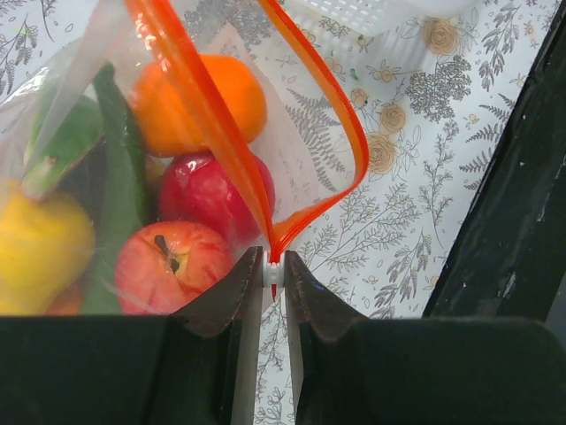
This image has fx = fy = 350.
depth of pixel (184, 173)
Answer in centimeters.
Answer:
approximately 20.2 centimeters
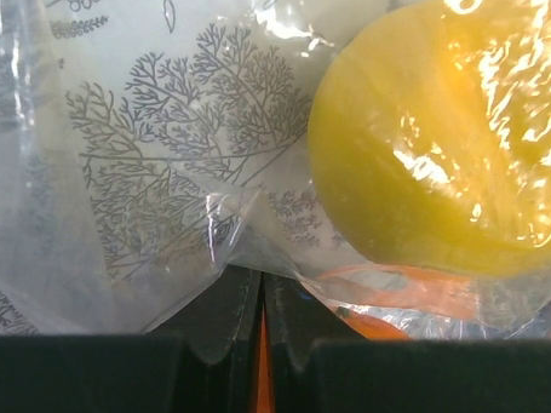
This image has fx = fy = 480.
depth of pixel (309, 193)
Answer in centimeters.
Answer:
approximately 15.5 centimeters
